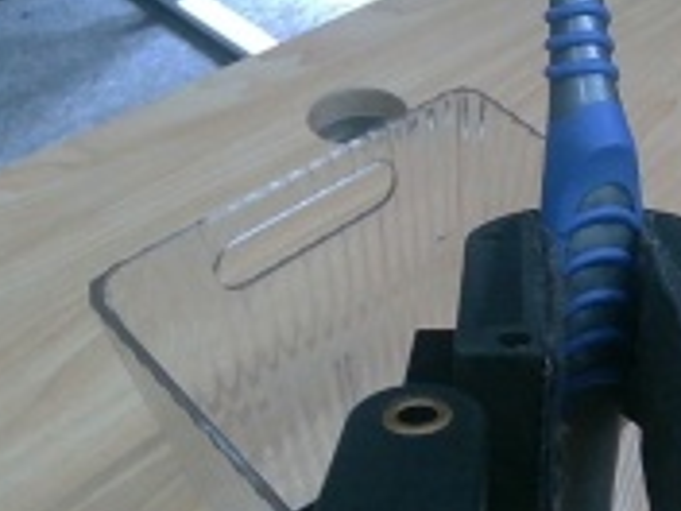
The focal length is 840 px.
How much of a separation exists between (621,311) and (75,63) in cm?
172.6

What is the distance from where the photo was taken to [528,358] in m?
0.07

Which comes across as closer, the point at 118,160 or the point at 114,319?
the point at 114,319

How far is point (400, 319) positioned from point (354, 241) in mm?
39

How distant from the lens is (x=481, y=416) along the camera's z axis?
0.07 metres

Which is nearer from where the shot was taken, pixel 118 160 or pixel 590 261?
pixel 590 261

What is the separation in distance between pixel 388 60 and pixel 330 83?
0.04 metres

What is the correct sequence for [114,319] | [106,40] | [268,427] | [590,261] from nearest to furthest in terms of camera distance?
[590,261] < [114,319] < [268,427] < [106,40]

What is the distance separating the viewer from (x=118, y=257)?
1.200ft

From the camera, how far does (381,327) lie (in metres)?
0.25

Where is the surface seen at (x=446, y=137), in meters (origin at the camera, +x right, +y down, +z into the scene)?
(0.029, -0.032, 0.226)

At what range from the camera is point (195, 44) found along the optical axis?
1.73 meters

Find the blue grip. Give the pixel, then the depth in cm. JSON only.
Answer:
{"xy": [590, 210], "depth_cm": 10.2}

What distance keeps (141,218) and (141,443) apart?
119mm

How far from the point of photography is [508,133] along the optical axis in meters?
0.22

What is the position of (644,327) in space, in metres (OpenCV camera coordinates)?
(0.035, 0.008, 0.092)

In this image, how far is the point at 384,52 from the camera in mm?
470

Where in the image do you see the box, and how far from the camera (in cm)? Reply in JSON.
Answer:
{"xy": [268, 280], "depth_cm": 21.3}

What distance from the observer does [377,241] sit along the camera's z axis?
0.23 metres
